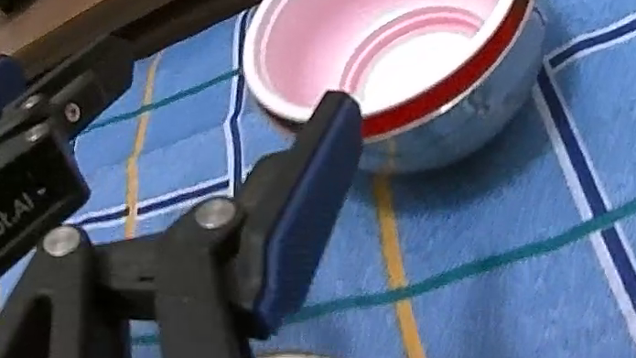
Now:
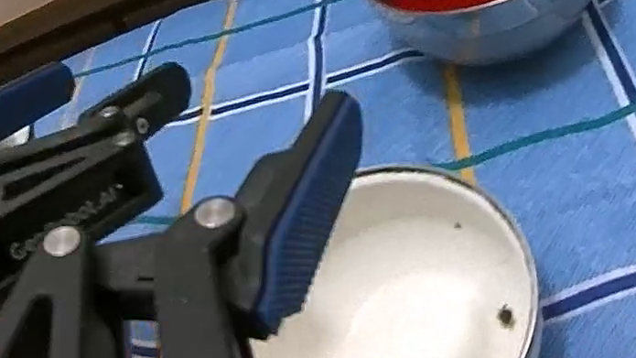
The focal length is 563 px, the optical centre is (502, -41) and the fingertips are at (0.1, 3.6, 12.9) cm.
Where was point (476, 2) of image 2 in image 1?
[392, 125]
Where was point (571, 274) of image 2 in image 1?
out of view
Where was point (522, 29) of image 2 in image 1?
[457, 132]
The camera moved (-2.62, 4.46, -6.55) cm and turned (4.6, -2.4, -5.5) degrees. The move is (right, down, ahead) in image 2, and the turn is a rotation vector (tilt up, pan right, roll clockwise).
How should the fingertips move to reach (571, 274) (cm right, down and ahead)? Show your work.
Match in image 1: out of view, so can't triangulate
Depth by eye ≈ 17.9 cm
Right of the camera ≈ 2.5 cm
Down from the camera ≈ 11.3 cm
From the fingertips = (right, down, depth) - fingertips = (2.5, 11.3, 17.9) - (0.1, 3.6, 12.9) = (2.4, 7.7, 5.0) cm
Would closing now pinch that exact spot? no
